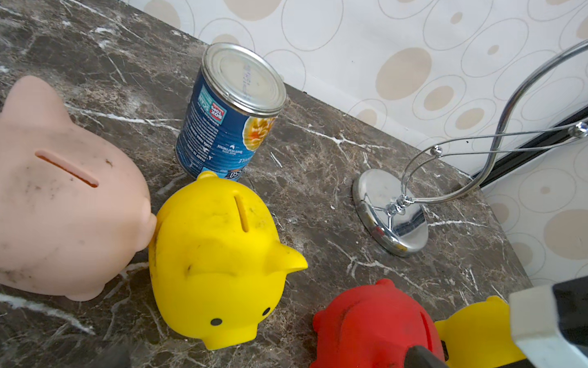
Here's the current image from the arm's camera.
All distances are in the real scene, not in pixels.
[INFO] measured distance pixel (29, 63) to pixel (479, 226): 811 millimeters
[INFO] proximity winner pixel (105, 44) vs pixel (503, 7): Pixel (105, 44)
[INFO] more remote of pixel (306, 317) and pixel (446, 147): Pixel (446, 147)
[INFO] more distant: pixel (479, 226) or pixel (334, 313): Pixel (479, 226)
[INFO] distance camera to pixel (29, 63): 263 millimeters
